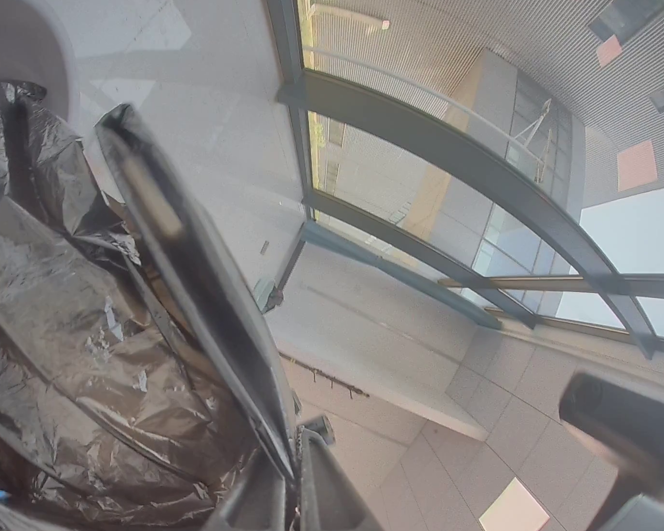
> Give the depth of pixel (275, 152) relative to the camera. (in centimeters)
131.0cm
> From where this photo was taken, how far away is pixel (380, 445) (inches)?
122.0in
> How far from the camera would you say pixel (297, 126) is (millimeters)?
1340mm
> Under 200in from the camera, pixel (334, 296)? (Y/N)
Y
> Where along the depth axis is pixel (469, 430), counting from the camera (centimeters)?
222.2cm
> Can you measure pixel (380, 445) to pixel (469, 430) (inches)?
57.6in
